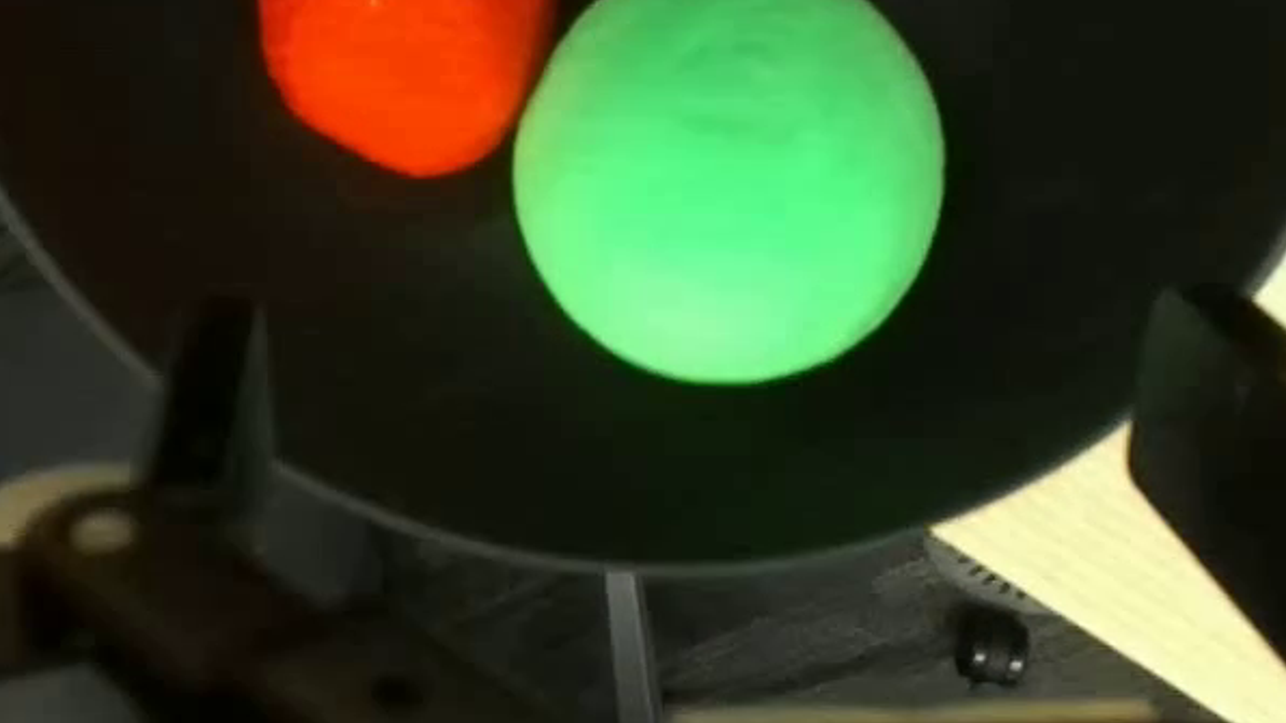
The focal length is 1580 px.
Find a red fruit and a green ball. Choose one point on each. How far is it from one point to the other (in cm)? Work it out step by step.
Red fruit: pixel (402, 1), depth ≈ 20.4 cm
Green ball: pixel (728, 152), depth ≈ 18.8 cm
Offset in the image plane ≈ 4.5 cm
Depth offset = 20.4 − 18.8 = 1.6 cm
Straight-line distance = √(offset in the image plane² + depth offset²) = √(4.5² + 1.6²) = 4.8 cm
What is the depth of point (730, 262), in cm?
19.2
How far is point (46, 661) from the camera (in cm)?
10.5
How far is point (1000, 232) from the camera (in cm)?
21.9
